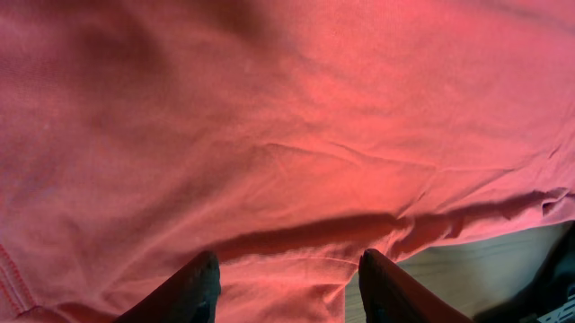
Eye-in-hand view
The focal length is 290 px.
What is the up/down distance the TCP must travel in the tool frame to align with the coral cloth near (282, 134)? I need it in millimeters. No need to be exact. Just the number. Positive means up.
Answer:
+8
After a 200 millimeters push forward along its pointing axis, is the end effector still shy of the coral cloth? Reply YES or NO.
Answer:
NO
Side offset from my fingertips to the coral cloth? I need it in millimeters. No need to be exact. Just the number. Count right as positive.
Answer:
-4
